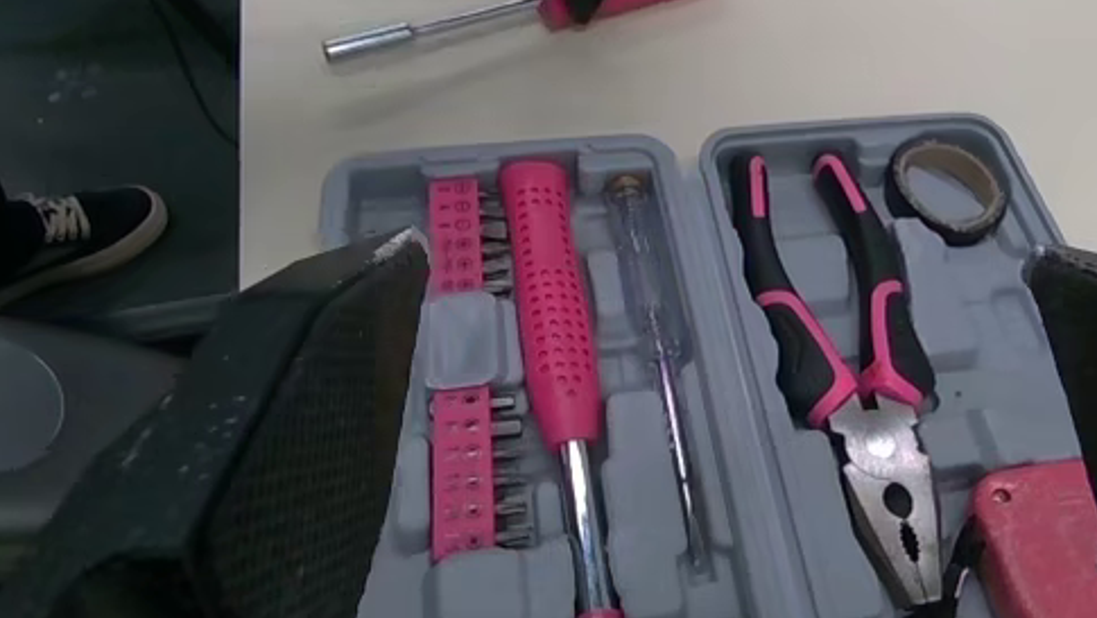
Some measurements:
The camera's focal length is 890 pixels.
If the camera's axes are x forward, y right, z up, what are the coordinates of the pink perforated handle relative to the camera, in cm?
(26.5, -3.4, -4.0)
